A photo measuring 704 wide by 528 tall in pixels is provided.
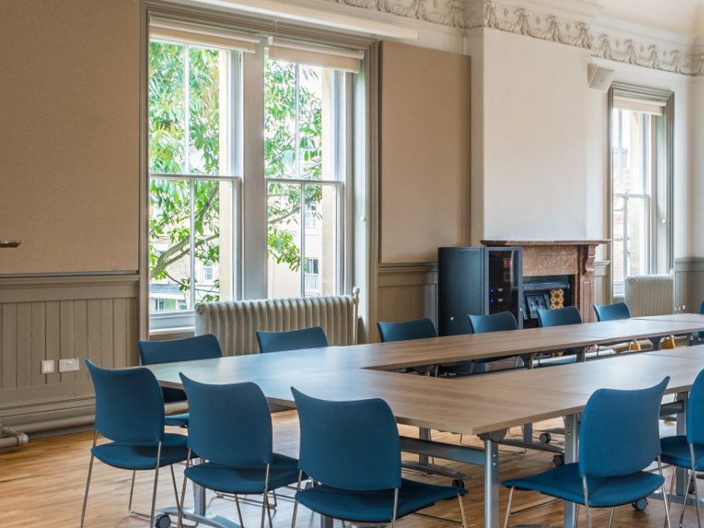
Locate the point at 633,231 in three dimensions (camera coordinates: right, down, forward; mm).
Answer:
(3147, -368, 12216)

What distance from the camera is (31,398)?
7.25 metres

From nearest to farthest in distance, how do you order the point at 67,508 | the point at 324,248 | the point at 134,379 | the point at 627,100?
1. the point at 134,379
2. the point at 67,508
3. the point at 324,248
4. the point at 627,100

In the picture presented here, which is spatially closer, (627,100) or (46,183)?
(46,183)

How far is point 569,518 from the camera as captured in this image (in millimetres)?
4215

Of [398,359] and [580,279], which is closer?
[398,359]

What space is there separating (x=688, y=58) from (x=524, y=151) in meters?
3.50

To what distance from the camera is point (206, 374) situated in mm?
5151

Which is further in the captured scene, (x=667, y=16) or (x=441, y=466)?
(x=667, y=16)

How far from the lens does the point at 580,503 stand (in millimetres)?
3853

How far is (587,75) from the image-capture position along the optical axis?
10.9 m

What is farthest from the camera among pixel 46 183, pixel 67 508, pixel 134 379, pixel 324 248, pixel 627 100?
pixel 627 100

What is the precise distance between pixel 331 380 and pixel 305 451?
1060 millimetres

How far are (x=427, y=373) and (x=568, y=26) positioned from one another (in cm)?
558

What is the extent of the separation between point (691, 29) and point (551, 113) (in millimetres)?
3052

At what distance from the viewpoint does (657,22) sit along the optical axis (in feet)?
39.2

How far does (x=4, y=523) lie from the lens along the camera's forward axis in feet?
16.7

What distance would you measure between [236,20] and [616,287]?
5653 mm

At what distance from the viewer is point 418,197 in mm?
9459

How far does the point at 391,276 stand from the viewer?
9.30m

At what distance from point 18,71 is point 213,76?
1660mm

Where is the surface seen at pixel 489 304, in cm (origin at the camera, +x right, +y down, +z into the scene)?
(113, 34, 908)

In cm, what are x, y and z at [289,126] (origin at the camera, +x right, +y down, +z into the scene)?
(-49, -109, 880)
